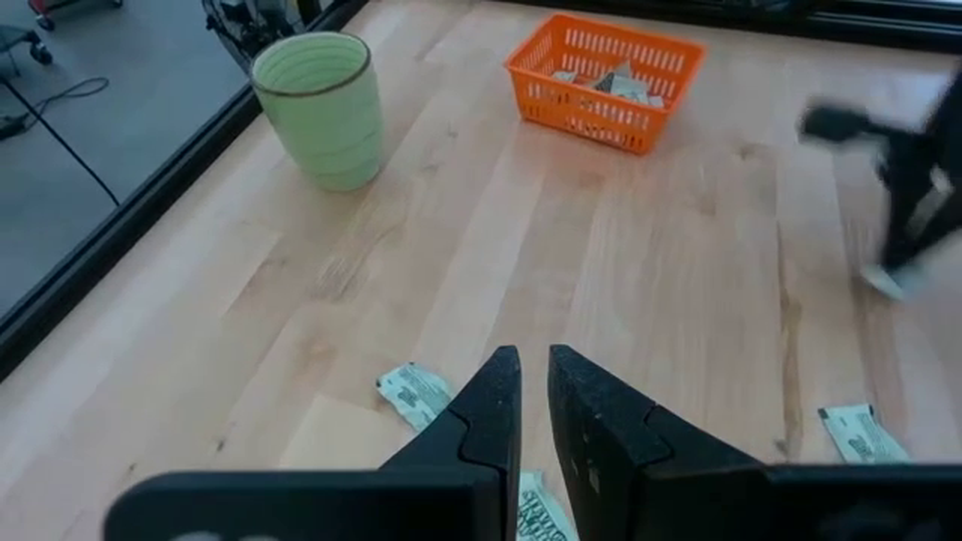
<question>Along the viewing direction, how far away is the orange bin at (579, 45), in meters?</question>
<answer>Around 0.483m.</answer>
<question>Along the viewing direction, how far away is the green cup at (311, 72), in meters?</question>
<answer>Around 0.378m.</answer>
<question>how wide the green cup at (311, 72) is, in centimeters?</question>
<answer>7.8cm wide.</answer>
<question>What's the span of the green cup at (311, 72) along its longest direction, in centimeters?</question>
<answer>Roughly 11.8cm at its longest.</answer>
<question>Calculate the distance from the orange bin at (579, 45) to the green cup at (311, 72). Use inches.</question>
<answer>It's about 10.3in.</answer>
